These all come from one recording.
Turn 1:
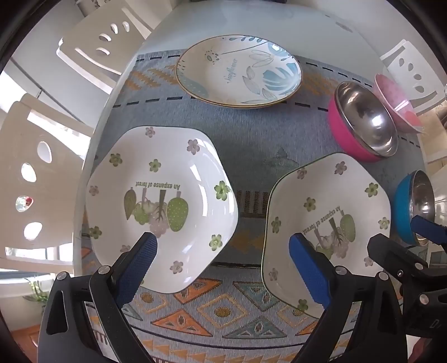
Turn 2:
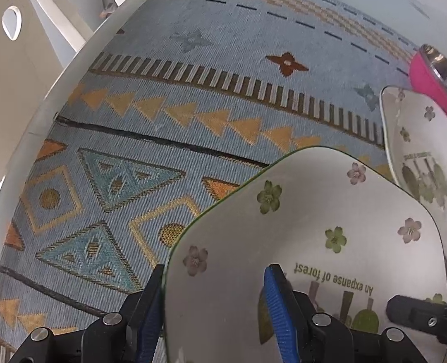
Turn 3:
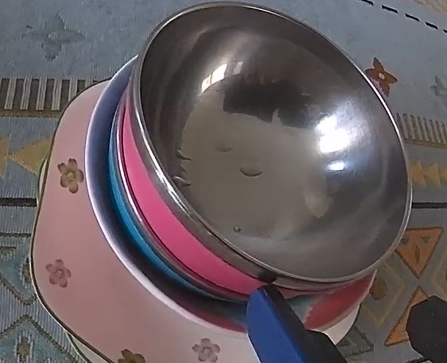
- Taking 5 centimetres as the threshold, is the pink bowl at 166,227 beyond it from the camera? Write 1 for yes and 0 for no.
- 1
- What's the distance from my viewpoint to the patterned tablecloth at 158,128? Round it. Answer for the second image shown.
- 18 centimetres
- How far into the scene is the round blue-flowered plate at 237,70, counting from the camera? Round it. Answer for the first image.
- 24 centimetres
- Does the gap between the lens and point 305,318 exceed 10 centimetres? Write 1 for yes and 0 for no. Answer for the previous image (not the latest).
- 0
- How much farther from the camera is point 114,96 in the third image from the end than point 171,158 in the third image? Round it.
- 8 centimetres
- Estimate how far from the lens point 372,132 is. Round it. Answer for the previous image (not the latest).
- 21 centimetres
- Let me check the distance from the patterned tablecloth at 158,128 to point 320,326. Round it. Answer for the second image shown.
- 16 centimetres
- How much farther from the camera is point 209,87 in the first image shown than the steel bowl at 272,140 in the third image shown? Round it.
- 5 centimetres
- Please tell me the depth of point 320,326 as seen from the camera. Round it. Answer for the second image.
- 7 centimetres
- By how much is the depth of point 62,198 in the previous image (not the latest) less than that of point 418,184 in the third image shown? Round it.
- 18 centimetres
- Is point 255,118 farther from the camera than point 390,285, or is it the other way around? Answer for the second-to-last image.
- point 255,118
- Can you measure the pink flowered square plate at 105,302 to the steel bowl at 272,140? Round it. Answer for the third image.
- 10 centimetres
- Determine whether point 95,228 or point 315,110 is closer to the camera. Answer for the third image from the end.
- point 95,228
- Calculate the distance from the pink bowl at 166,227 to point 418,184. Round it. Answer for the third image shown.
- 29 centimetres
